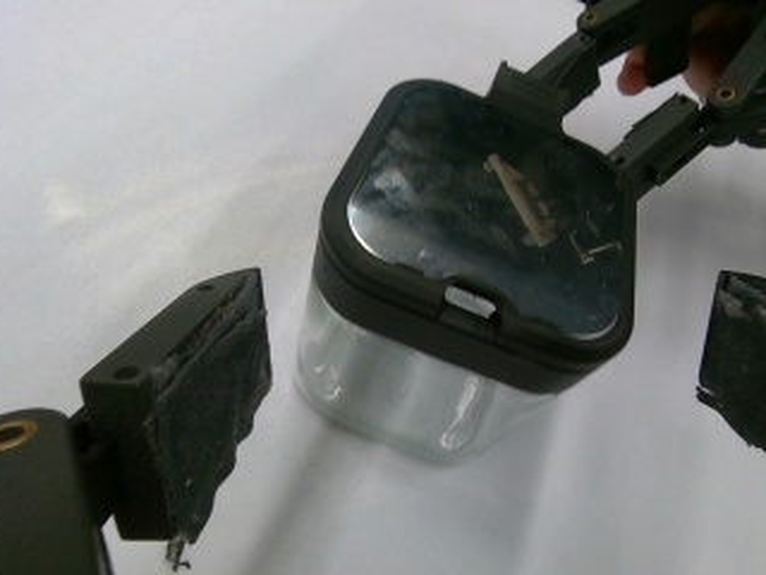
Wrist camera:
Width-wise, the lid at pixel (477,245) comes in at 2.8 inches.
